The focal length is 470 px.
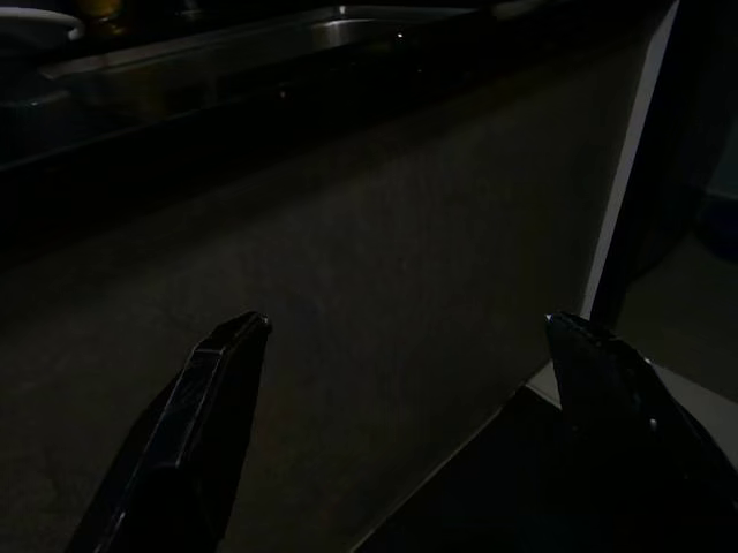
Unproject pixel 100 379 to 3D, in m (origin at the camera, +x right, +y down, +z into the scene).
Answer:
(-0.210, 0.085, 0.364)

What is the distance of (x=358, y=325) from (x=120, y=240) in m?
0.29

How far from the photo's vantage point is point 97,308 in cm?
33.7

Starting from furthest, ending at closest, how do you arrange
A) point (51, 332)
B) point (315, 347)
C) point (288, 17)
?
point (288, 17) → point (315, 347) → point (51, 332)

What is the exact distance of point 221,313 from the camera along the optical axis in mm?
416

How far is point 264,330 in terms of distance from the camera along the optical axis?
0.11 m

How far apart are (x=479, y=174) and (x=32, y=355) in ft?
1.63

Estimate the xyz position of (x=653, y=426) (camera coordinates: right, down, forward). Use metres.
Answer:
(0.044, 0.024, 0.073)

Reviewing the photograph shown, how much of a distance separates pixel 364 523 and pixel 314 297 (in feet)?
1.74

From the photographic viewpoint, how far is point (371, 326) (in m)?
0.57

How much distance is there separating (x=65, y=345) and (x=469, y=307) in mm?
538

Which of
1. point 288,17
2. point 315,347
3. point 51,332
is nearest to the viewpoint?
point 51,332

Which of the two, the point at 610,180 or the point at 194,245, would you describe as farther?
the point at 610,180

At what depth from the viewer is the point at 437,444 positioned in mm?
886

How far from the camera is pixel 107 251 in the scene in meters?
0.33

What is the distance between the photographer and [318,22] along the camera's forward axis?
857mm

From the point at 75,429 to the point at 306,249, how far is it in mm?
239

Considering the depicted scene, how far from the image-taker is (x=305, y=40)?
841mm

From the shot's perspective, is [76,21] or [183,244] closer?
[183,244]

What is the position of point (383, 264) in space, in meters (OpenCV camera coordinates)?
(0.014, -0.008, 0.541)

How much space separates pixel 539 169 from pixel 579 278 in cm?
42.2

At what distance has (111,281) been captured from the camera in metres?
0.34

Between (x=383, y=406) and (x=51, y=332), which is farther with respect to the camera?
(x=383, y=406)
